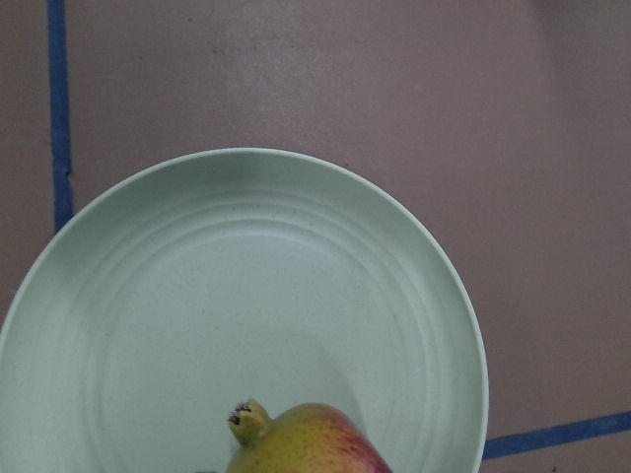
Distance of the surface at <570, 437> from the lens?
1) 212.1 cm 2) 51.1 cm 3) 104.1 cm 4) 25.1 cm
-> 4
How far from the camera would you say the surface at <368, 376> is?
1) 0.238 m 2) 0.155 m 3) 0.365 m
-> 1
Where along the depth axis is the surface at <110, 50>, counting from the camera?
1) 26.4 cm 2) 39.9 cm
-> 1
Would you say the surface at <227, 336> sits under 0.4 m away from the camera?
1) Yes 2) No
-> 1
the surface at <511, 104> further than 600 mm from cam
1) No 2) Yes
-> 1
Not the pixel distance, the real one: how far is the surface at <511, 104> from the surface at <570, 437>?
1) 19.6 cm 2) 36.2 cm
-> 1
